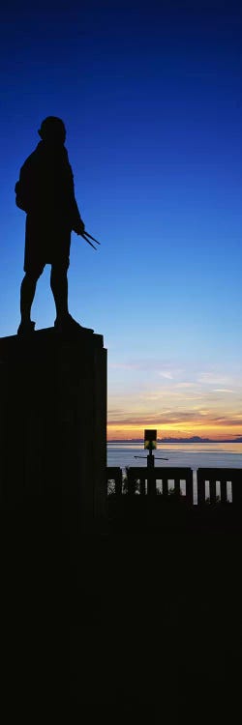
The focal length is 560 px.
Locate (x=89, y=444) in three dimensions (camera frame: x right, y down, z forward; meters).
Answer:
(-0.33, 0.85, 5.84)

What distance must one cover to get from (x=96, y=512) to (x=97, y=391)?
50.0 inches

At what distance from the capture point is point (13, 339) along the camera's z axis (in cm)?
641

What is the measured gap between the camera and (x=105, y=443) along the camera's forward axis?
20.0ft

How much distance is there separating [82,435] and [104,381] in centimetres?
72

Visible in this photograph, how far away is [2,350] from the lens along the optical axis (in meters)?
6.52

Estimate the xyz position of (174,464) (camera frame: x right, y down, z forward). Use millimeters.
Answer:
(5332, 10136, 55719)

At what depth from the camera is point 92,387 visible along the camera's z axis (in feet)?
19.6

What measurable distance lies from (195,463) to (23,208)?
5125 cm

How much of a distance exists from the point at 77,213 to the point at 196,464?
4825 cm

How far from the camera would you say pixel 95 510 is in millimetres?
5777

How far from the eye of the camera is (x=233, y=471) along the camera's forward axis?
9.48 metres

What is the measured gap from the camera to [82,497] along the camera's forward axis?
18.3 ft

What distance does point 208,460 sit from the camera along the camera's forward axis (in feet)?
218

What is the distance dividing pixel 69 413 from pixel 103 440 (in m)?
0.63

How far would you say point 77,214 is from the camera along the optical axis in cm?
661

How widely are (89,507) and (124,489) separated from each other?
5.46m

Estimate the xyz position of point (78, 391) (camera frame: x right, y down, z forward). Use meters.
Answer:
(-0.44, 0.31, 5.80)
